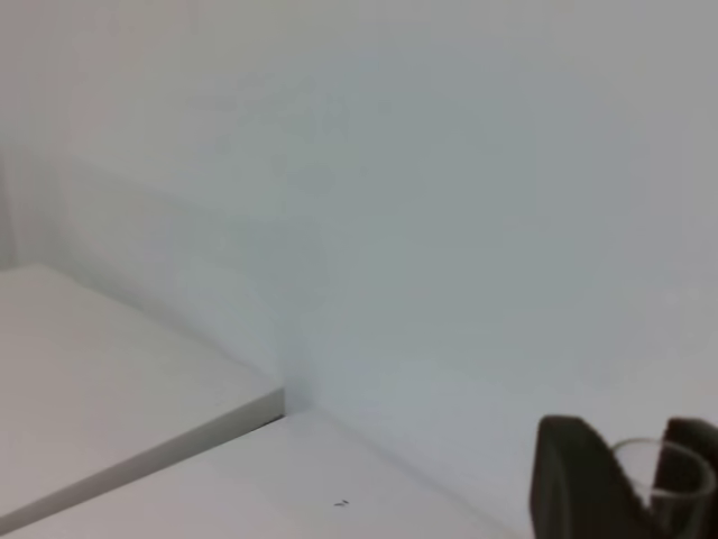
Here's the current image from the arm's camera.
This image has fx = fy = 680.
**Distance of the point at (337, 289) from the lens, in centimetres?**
53.4 centimetres

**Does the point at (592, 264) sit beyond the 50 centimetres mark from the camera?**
no

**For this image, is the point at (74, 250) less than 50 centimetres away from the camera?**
no

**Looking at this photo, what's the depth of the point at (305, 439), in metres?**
0.573 metres

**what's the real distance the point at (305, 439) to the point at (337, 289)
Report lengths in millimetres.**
135 millimetres

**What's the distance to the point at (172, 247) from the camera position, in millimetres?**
683 millimetres

